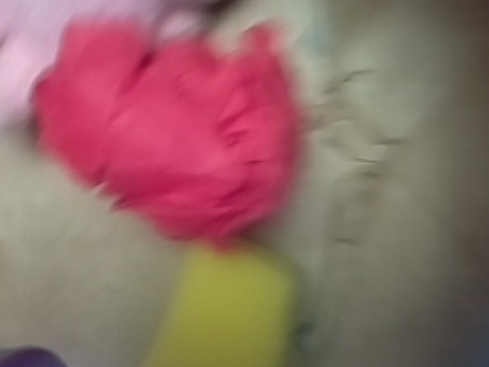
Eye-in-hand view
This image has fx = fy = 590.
estimated width of the red cloth at (x=182, y=129): 1.9 inches.
